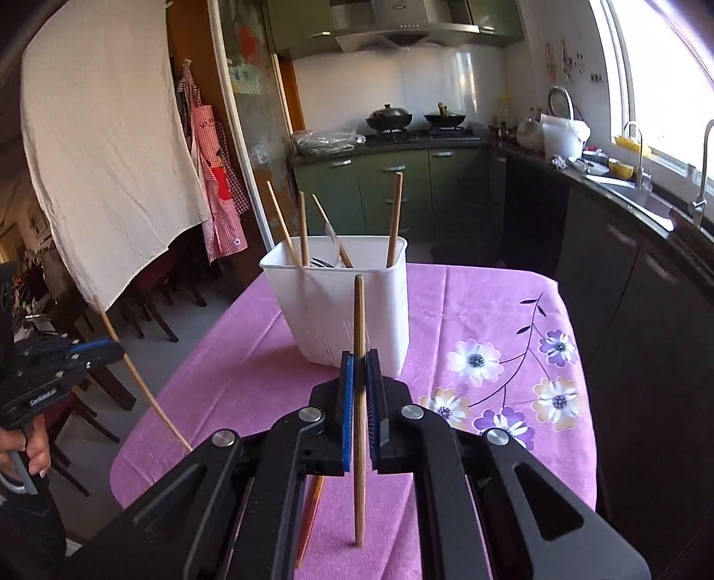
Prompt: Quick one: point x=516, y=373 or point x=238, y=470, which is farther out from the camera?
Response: Point x=516, y=373

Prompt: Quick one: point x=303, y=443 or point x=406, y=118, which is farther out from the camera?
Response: Point x=406, y=118

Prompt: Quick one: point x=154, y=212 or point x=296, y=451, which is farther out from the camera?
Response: Point x=154, y=212

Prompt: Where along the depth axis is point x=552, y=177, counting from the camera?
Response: 81.5 centimeters

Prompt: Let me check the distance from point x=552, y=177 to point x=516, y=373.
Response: 97.4 centimeters

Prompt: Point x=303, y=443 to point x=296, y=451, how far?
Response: 0.6 centimeters

